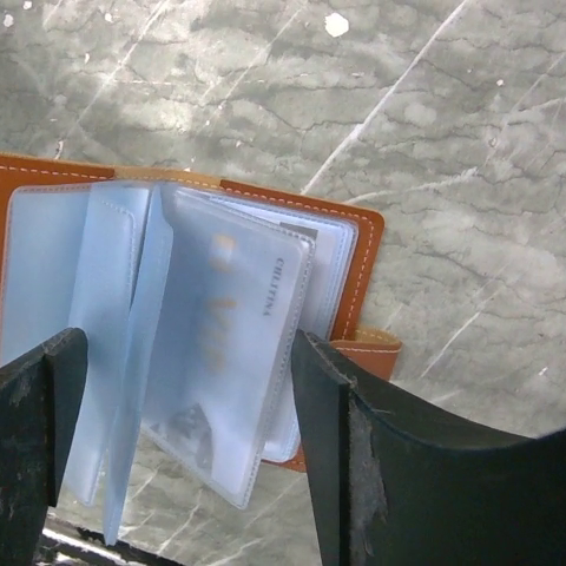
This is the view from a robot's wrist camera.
Input: Which way is the open plastic sleeves located at column 52, row 260 from the fingertips, left or right, and how far? Round it. Reply in plain English.
Output: 4 cm left.
Input: The credit card located at column 229, row 318: left or right of the hand? Reply in plain English.
Output: From what I can see, right.
